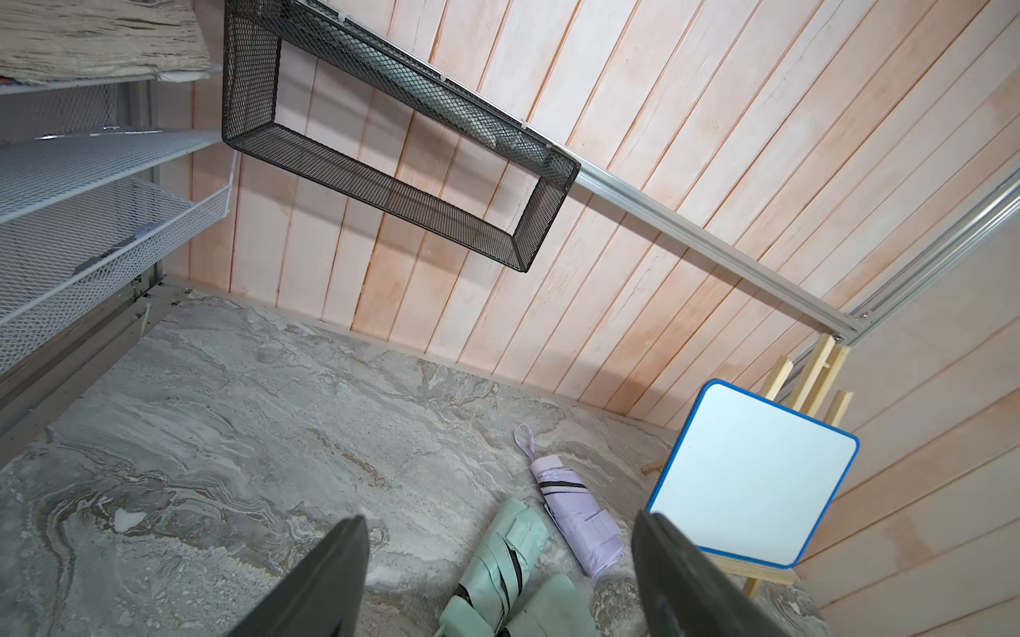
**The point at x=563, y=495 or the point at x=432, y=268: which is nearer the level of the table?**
The point at x=563, y=495.

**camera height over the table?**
416 millimeters.

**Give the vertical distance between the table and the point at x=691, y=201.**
403 millimeters.

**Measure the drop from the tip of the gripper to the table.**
331 millimeters.

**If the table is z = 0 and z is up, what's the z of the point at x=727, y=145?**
486 millimeters.

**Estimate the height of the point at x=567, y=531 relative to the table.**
21 millimeters.

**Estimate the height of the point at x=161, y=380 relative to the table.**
0 millimeters.

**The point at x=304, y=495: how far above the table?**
0 millimeters.

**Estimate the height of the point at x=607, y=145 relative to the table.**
409 millimeters.

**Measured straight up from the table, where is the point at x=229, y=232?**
80 millimeters.

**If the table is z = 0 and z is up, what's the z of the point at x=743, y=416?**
245 millimeters.

